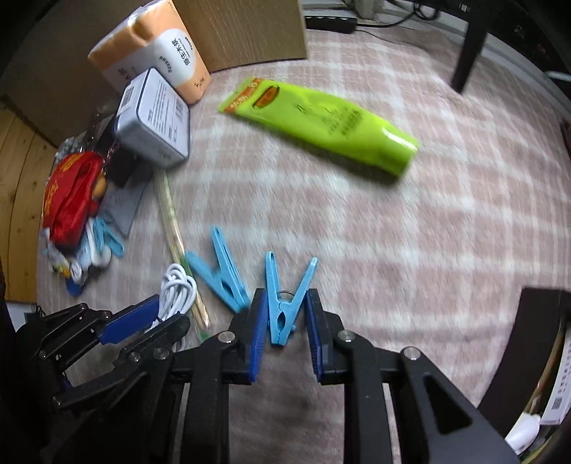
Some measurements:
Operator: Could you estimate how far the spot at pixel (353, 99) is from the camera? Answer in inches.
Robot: Approximately 5.5 inches.
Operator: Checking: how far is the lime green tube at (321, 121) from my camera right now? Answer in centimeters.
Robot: Approximately 13.3 centimeters.
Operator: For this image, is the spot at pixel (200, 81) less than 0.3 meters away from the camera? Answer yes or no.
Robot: Yes.
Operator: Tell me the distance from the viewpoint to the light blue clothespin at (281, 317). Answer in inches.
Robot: Approximately 4.5 inches.
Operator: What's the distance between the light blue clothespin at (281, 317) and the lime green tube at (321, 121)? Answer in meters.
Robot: Approximately 0.128 meters.
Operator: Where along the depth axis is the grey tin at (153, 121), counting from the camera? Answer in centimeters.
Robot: Approximately 11.2 centimeters.
